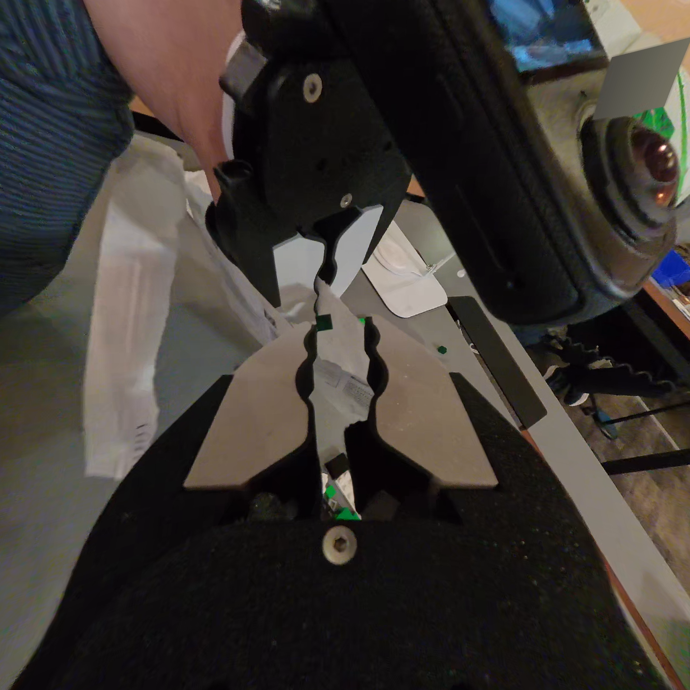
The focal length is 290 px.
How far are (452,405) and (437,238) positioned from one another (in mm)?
645

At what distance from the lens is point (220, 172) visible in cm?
8.3

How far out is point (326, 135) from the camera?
0.278ft

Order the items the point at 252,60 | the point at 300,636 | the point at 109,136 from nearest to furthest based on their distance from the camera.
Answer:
the point at 300,636 → the point at 252,60 → the point at 109,136

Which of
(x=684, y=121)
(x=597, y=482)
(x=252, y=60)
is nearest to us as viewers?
(x=252, y=60)

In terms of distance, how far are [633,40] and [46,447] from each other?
0.598 meters

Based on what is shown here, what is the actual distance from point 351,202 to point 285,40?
0.056m

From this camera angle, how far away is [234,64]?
0.068 meters

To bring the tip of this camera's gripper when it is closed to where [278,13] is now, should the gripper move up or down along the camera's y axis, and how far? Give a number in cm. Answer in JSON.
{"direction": "up", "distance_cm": 5.9}

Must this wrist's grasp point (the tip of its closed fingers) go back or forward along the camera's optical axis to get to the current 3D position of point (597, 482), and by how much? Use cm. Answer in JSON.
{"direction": "forward", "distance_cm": 33.7}

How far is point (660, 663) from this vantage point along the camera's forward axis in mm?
352

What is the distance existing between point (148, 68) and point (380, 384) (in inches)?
4.88

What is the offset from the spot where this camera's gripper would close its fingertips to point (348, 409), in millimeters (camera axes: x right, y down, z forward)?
(3, 48, 27)

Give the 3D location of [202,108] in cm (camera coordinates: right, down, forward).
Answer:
(-4.5, -7.5, 9.2)

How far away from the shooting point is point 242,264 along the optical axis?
10.9 centimetres

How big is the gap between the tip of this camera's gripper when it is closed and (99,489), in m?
0.193

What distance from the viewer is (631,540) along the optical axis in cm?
44.7

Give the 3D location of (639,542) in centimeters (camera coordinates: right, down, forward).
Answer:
(46.4, 31.1, 45.6)

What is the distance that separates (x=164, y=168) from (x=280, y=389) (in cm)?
14.4

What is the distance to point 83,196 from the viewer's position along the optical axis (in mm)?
140

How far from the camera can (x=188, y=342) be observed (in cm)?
26.2

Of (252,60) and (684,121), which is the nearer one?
(252,60)

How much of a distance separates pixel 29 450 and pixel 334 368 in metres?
0.199

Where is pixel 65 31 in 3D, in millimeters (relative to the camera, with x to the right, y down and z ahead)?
(-88, -99, 91)

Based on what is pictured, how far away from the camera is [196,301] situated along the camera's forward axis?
285 mm

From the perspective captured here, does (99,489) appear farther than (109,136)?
Yes
